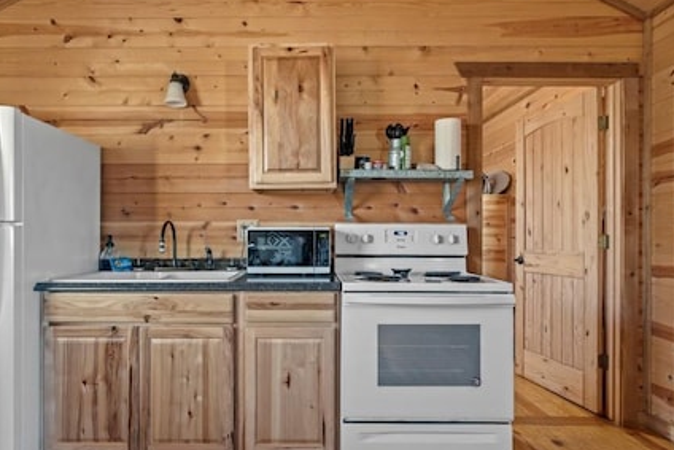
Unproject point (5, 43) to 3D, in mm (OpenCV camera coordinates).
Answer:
(-1999, -1088, 2900)

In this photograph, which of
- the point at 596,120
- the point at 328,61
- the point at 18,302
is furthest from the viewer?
the point at 596,120

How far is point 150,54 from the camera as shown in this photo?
2.96 meters

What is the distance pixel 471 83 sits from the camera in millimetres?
3063

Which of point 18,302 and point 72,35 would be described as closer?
point 18,302

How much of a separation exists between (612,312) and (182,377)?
8.30 feet

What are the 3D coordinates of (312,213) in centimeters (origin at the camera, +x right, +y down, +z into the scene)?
(-16, -6, 298)

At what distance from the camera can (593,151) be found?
3205 mm

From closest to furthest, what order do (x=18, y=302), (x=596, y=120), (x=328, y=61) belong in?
(x=18, y=302) < (x=328, y=61) < (x=596, y=120)

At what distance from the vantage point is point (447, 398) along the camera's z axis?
2.19 metres

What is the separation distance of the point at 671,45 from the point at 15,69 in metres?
3.81

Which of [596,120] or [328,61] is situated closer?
[328,61]

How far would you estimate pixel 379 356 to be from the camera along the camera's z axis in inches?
87.1

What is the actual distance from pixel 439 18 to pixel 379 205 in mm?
1192

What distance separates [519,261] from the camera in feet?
13.1

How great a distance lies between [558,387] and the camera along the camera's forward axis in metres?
3.48

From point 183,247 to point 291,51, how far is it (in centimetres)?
129

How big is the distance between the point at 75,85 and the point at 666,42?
3.46 metres

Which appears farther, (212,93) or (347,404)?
(212,93)

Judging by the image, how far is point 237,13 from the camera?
9.78ft

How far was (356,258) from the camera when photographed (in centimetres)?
286

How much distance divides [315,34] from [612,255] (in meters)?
2.25

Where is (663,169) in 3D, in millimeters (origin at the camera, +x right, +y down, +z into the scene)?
(1853, -312, 2927)
